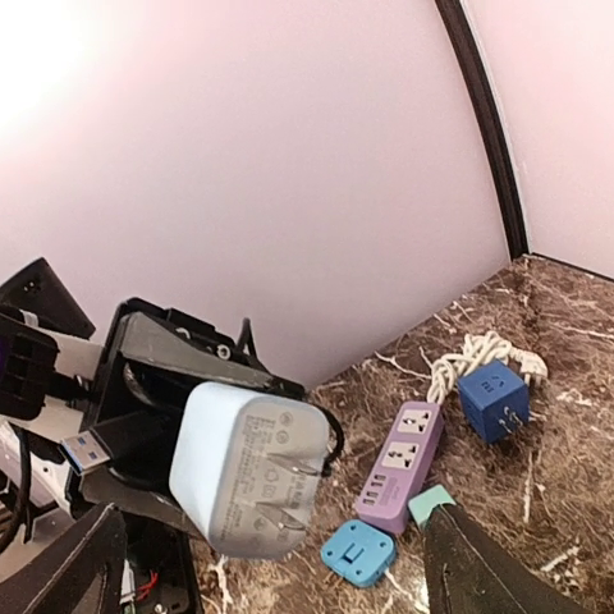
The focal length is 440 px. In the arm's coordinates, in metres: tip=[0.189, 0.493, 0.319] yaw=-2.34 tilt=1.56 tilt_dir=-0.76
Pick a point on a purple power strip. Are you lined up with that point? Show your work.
Purple power strip: at (402, 463)
Where the gripper would land if lowered straight down: (293, 553)
Gap right in the image ≈ 0.027 m
Gap up in the image ≈ 0.250 m
Image right, in the arm's axes = (cos(yaw), sin(yaw)) = (cos(-2.34), sin(-2.34)) = (-0.696, -0.718)
Image up, in the arm's axes = (-sin(yaw), cos(yaw)) = (0.718, -0.696)
Move = gap right × image right + gap up × image up = 0.027 × (-0.696, -0.718) + 0.250 × (0.718, -0.696) = (0.161, -0.193) m
Goal = tip + move = (0.189, 0.493) + (0.161, -0.193) = (0.350, 0.300) m
Length of the move = √(0.161² + (-0.193)²) = 0.251 m
Lined up (within 0.02 m)? 0.251 ≥ 0.02, so no
